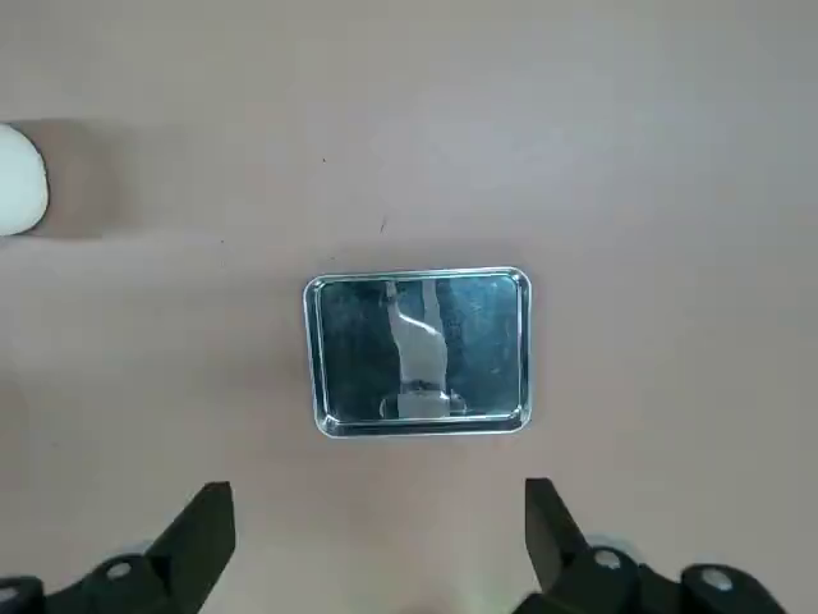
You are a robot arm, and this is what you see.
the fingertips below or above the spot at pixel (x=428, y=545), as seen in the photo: above
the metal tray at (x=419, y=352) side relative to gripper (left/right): right
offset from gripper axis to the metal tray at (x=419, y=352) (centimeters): 1.8 to the right, 5.0 down
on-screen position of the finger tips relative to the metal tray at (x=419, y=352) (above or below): below
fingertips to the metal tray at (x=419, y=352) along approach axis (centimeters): 44.4
